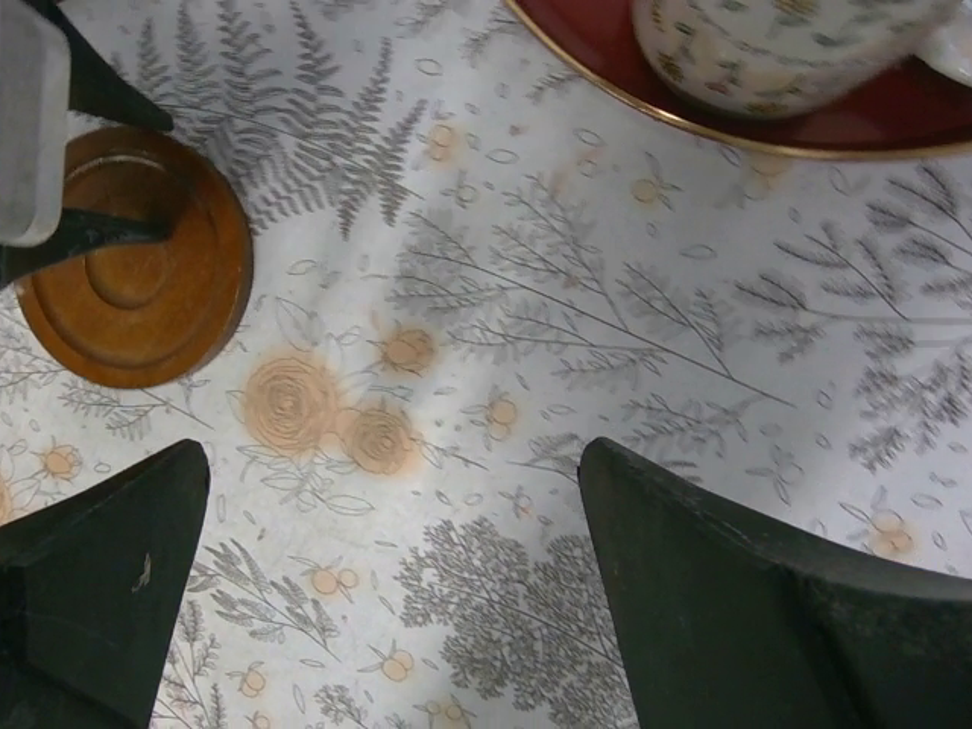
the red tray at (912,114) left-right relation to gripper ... right
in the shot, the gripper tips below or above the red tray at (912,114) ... below
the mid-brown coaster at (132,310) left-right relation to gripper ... left
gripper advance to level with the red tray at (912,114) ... 11.8 centimeters
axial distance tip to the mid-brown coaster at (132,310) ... 11.6 centimeters
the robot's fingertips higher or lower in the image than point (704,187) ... lower
